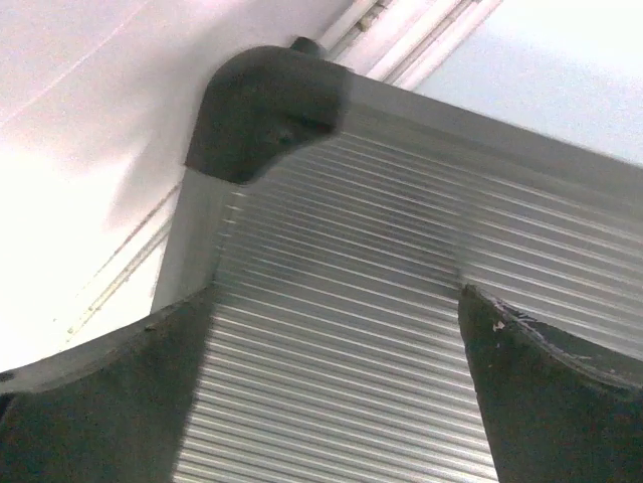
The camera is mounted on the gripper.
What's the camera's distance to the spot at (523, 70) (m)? 0.233m
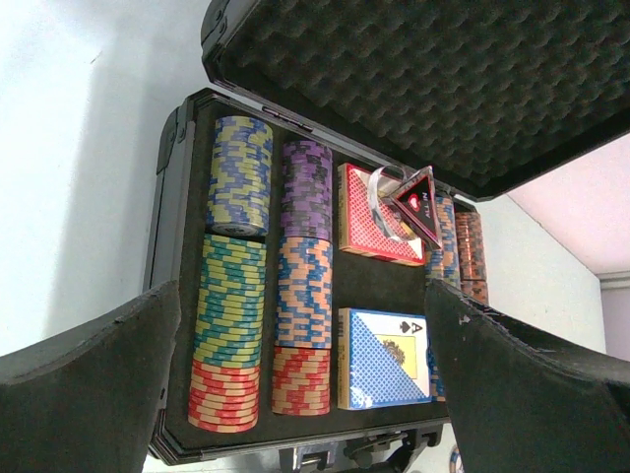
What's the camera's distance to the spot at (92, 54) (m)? 0.260m
